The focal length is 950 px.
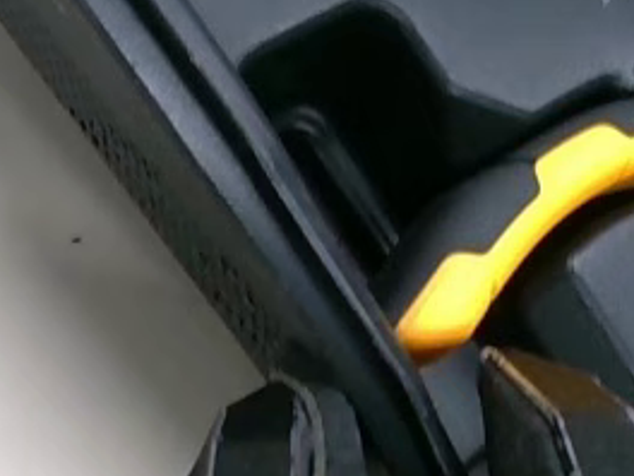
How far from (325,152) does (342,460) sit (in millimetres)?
51

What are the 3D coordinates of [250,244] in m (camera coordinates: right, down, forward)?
(-0.006, 0.001, 0.085)

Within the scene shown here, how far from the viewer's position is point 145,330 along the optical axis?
11.1cm

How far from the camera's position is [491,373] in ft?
0.287

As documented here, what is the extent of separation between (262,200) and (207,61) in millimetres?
13

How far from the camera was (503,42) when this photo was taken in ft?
0.368

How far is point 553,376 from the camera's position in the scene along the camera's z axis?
0.272 ft

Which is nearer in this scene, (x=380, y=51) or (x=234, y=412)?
(x=234, y=412)

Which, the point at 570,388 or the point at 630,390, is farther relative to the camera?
the point at 630,390

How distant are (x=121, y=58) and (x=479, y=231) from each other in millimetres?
40

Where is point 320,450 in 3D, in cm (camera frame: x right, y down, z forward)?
(0.0, 1.6, 7.2)

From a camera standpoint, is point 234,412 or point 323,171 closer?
point 234,412

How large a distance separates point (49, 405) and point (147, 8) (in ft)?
0.151

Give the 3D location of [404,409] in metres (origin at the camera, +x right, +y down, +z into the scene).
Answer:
(0.008, 0.016, 0.086)

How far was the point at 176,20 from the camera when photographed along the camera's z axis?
86mm

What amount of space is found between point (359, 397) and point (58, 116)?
5.6 centimetres

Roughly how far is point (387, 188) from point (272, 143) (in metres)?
0.029

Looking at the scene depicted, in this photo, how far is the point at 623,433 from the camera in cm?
6.9

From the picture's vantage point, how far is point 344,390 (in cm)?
8.6

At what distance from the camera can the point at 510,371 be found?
85 mm

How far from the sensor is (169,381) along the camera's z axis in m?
0.109
